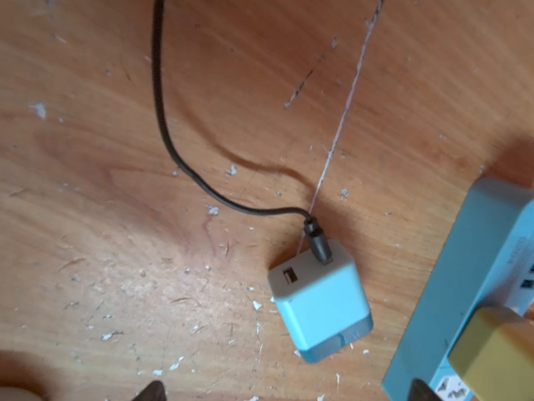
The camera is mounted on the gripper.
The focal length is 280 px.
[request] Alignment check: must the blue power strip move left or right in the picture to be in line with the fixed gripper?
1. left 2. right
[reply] 1.
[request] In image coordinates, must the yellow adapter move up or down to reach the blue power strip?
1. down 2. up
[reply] 2.
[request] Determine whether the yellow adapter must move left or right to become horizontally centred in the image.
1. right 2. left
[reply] 2.
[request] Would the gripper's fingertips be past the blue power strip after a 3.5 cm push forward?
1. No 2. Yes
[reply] 1.
